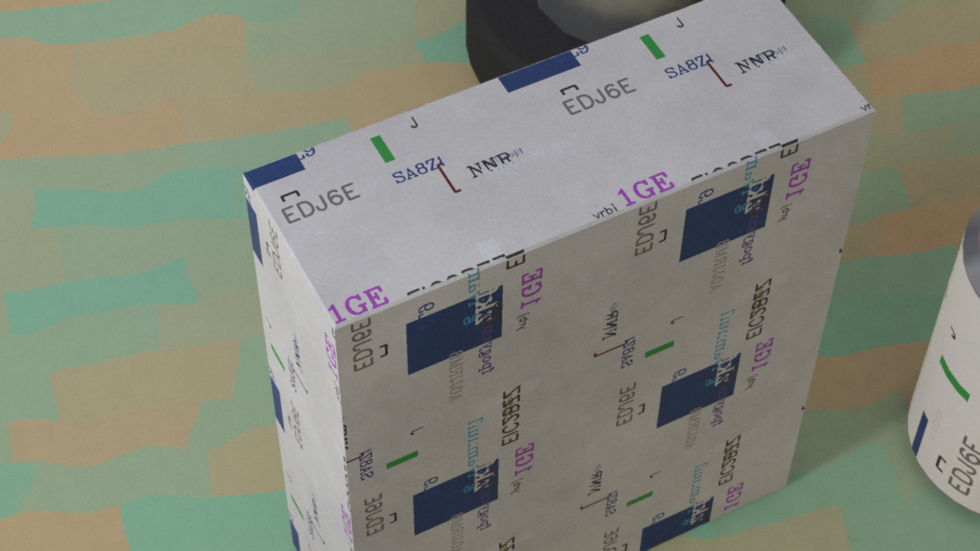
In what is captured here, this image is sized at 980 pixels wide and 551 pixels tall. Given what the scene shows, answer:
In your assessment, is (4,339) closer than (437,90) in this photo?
Yes

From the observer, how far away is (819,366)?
0.74 m

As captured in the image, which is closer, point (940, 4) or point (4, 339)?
point (4, 339)

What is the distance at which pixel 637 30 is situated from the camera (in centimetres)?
57.0

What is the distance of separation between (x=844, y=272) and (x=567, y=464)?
199 mm

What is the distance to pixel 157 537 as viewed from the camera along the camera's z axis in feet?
2.28

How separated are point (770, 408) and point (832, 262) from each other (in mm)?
72

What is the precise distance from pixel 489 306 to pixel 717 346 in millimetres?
105

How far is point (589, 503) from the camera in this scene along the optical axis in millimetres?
645

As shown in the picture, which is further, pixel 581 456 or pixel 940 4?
pixel 940 4

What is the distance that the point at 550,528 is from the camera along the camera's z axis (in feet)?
2.11

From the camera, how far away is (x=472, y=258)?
51.8cm

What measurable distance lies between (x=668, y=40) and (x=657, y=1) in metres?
0.21

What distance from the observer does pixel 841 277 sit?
76.8 centimetres

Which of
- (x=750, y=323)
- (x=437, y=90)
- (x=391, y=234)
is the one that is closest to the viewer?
(x=391, y=234)

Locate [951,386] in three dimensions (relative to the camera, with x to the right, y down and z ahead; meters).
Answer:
(0.155, 0.037, 0.668)

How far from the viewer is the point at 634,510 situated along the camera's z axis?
664 mm

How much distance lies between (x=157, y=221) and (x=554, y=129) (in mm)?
279

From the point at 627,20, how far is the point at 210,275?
19.1 cm

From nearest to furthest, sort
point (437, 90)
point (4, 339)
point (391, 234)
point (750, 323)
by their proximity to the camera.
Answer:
point (391, 234) → point (750, 323) → point (4, 339) → point (437, 90)

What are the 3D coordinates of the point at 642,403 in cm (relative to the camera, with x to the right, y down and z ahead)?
(4.7, 4.0, 61.2)

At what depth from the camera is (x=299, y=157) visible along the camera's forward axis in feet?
1.77

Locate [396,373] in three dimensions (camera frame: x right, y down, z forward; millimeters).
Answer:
(-25, 26, 534)
